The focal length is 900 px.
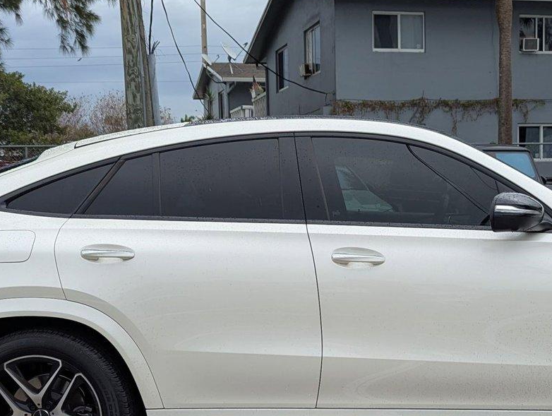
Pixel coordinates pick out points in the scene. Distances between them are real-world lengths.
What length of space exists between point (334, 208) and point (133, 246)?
2.90 ft

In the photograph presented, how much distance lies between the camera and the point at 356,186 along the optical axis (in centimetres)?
402

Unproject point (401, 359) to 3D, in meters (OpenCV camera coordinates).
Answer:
(0.54, 0.65, 3.80)

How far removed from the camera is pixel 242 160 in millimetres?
4088

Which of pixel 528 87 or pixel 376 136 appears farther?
pixel 528 87

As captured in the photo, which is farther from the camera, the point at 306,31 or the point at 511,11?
the point at 306,31

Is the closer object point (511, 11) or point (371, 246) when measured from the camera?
point (371, 246)

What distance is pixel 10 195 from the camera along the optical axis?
4.09m

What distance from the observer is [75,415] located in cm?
394

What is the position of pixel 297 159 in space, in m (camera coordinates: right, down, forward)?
(0.10, -0.21, 4.08)

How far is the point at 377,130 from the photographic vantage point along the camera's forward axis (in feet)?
13.4

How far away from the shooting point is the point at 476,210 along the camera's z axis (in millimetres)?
3945

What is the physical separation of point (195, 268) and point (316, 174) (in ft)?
2.27

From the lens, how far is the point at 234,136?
4.11 metres

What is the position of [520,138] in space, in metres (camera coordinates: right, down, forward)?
(7.04, -2.00, 25.59)

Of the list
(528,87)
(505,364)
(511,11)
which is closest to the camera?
(505,364)

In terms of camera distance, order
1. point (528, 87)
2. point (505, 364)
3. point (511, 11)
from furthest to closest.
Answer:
point (528, 87)
point (511, 11)
point (505, 364)

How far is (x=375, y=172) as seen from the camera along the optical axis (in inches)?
159

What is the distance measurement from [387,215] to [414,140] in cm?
39

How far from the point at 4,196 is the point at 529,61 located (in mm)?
23325

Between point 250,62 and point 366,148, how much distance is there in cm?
3128

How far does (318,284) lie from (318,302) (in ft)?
0.26

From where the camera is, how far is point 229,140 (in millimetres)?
4119
